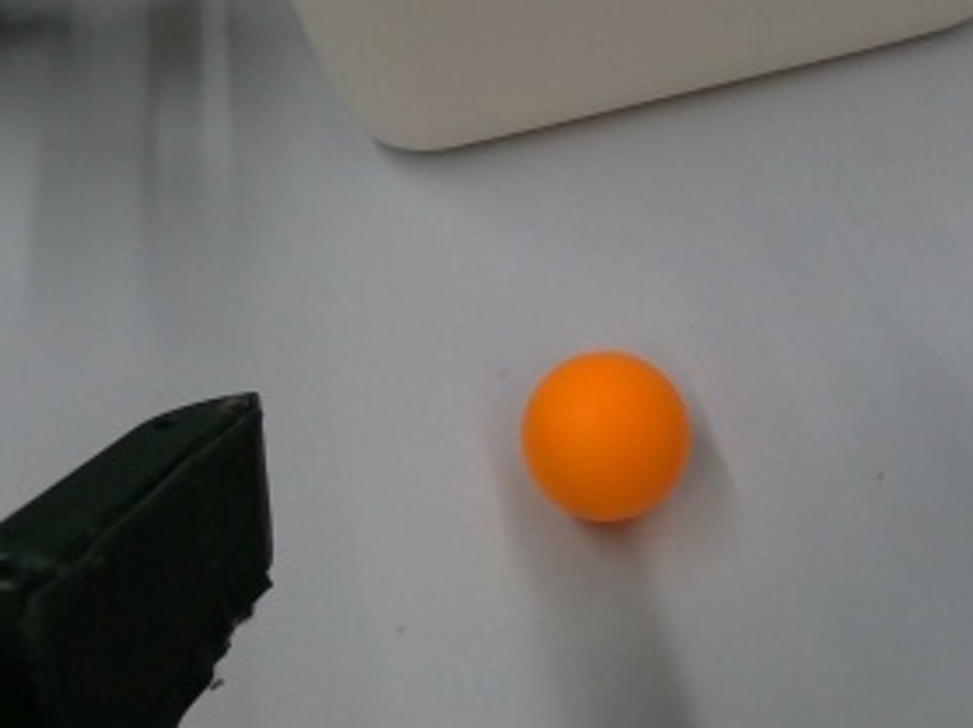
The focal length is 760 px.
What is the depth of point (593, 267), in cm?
23.6
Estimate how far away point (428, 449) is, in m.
0.208
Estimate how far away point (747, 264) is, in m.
0.233
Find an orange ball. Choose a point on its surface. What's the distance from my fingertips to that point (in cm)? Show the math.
Where the fingertips would meet: at (622, 404), depth ~ 11.2 cm
Orange ball: at (607, 421), depth ~ 16.7 cm
Forward = object depth - fingertip depth = 16.7 - 11.2 = 5.5 cm
Right of the fingertips ~ 0.1 cm
Down from the fingertips ~ 0.7 cm
Total distance = sqrt(forward**2 + right**2 + down**2) = sqrt(5.5**2 + 0.1**2 + 0.7**2) = 5.5 cm
